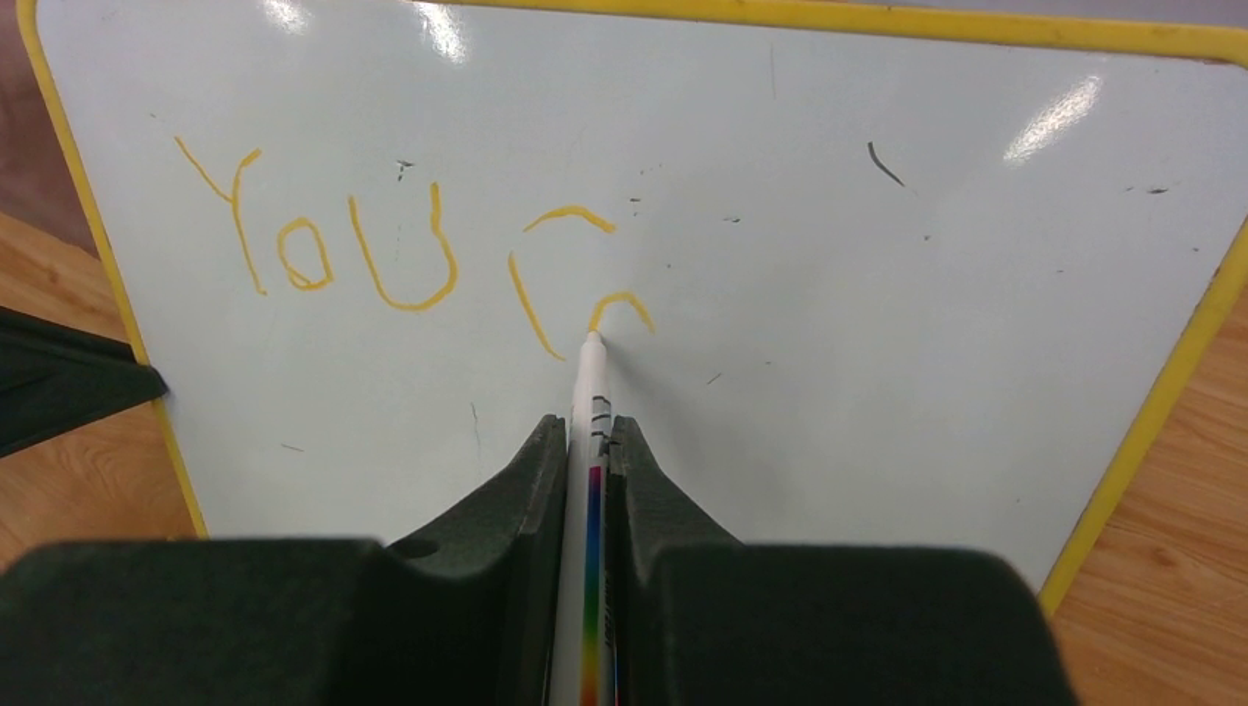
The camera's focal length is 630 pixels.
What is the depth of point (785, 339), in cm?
17.3
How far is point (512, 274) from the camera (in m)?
0.19
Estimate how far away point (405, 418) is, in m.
0.23
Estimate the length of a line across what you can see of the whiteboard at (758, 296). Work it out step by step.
Physical size ≈ 34.2 cm
Opposite edges: (108, 256), (1185, 323)
Apparent size = √((1185 - 108)² + (323 - 256)²) = 1079 px
